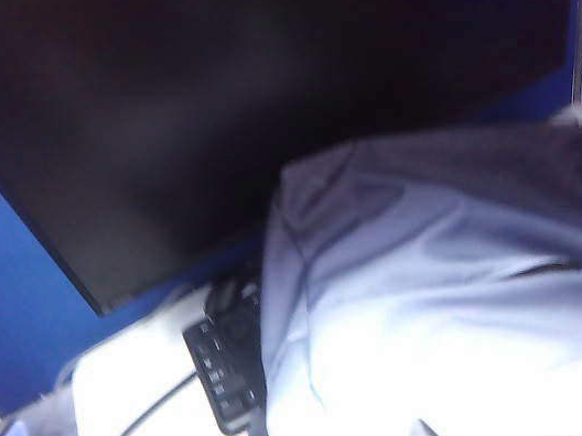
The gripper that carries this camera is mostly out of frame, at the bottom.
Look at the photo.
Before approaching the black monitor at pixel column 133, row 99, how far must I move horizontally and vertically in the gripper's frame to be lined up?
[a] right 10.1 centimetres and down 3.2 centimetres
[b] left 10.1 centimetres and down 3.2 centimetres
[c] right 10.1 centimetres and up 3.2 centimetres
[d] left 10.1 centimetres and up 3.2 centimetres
[b] left 10.1 centimetres and down 3.2 centimetres
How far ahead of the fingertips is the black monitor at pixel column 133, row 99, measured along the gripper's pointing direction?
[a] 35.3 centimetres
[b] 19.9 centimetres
[a] 35.3 centimetres
